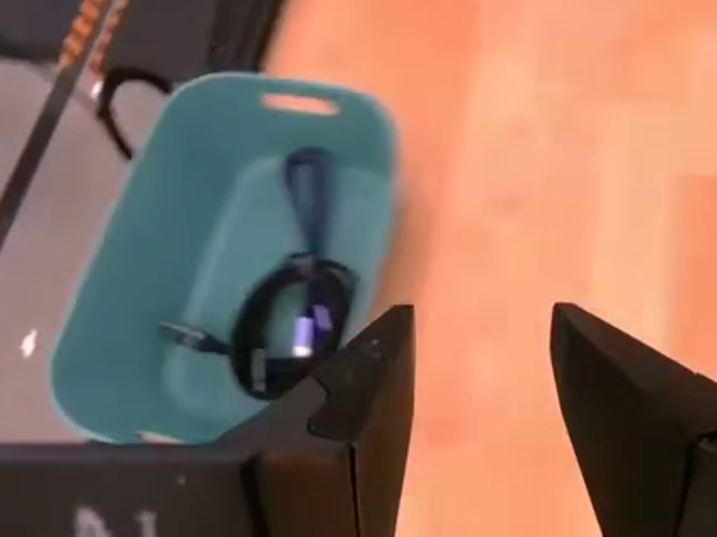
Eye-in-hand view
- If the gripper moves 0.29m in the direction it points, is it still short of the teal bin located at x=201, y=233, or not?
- No
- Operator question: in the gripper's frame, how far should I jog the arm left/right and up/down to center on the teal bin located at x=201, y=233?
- Move 0.158m to the left and 0.059m down.
